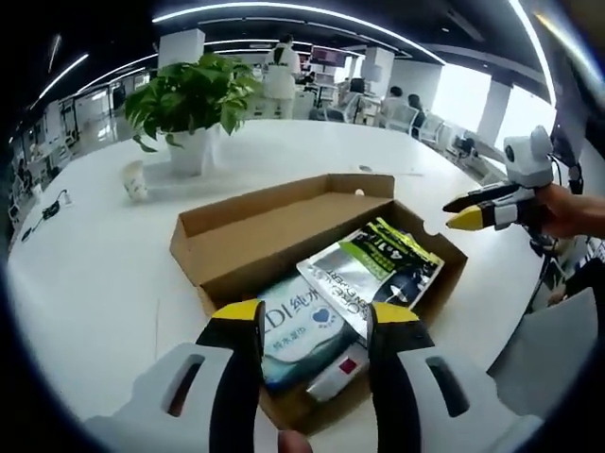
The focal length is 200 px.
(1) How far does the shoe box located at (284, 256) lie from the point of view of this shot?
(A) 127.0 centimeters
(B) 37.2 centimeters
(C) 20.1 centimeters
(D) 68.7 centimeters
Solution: (C) 20.1 centimeters
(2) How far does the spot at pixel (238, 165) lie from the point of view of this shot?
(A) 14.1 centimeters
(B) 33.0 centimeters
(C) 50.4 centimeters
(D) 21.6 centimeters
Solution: (C) 50.4 centimeters
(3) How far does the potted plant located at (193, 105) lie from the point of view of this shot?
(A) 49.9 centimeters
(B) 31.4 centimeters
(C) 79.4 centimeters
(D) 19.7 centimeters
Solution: (B) 31.4 centimeters
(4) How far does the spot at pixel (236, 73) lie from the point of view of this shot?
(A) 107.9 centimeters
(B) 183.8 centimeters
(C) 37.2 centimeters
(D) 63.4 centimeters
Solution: (C) 37.2 centimeters
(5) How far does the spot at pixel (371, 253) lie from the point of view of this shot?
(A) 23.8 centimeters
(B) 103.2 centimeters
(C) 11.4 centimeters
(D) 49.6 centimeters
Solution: (A) 23.8 centimeters
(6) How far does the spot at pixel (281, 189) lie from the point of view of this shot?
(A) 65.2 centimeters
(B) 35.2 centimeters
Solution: (B) 35.2 centimeters
